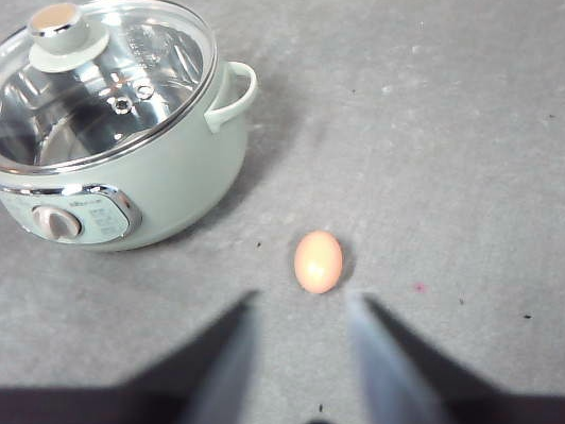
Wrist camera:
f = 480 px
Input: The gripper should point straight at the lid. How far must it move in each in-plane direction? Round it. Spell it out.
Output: left: twenty-two centimetres, up: two centimetres
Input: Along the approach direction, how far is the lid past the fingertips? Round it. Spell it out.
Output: thirty-eight centimetres
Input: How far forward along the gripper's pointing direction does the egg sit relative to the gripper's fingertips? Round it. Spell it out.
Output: twenty-five centimetres
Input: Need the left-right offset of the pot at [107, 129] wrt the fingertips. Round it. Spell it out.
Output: left: twenty-one centimetres
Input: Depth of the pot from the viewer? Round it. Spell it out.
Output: fifty centimetres
